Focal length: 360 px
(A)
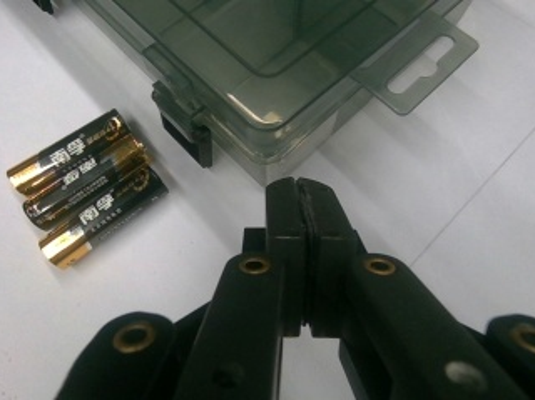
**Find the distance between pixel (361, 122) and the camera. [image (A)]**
0.154 m

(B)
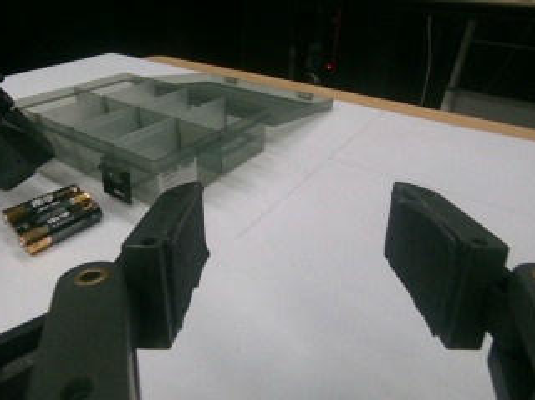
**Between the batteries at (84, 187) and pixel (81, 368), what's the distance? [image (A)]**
0.099 m

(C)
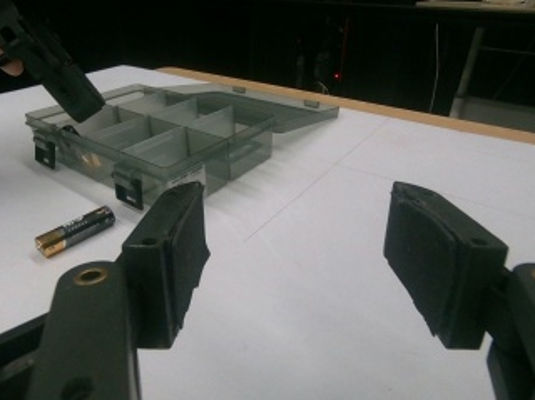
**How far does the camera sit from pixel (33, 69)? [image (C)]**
0.256 m

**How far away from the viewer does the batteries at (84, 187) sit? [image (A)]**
0.134 m

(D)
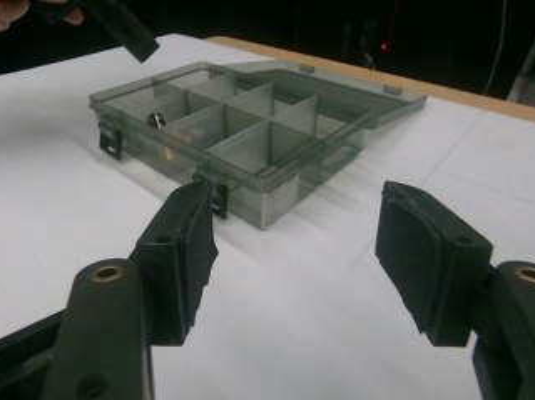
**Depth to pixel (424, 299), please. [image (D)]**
0.081 m

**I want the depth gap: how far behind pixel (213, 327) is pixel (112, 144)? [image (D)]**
0.115 m

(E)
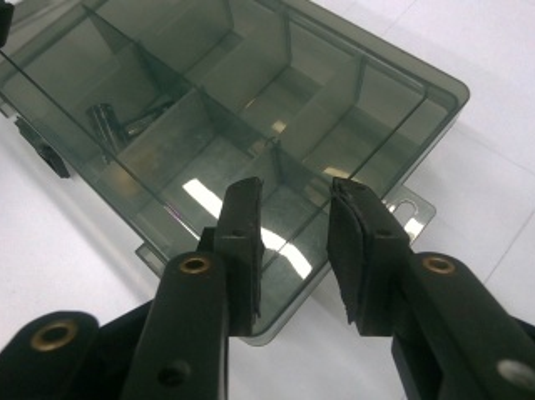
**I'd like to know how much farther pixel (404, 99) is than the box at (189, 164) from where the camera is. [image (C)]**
1.413 m

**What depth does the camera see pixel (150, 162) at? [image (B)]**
0.231 m

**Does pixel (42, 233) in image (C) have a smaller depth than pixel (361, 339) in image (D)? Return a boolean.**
false

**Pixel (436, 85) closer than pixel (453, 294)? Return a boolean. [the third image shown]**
false

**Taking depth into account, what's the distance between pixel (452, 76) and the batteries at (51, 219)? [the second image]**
1.619 m

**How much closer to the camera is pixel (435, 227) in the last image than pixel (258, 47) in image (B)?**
1.383 m

